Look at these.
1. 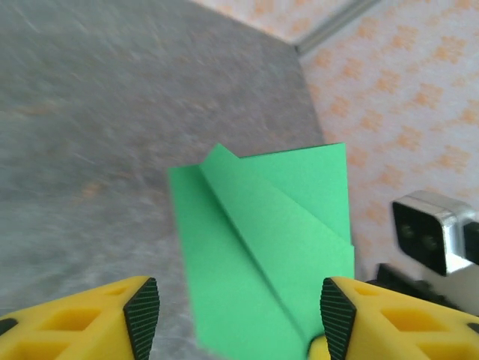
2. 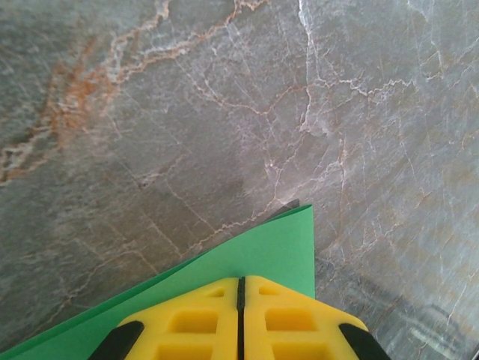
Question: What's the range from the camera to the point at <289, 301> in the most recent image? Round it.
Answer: Depth: 3 inches.

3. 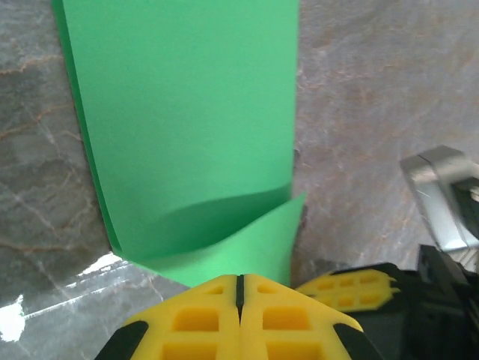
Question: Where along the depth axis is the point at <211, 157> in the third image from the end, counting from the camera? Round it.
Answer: That's 5 inches.

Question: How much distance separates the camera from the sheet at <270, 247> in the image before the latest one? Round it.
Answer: Roughly 4 inches from the viewpoint.

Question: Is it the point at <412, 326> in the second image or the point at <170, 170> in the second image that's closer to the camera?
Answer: The point at <170, 170> in the second image is closer.

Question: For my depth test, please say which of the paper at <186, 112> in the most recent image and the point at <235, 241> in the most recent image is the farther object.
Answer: Farther: the point at <235, 241> in the most recent image

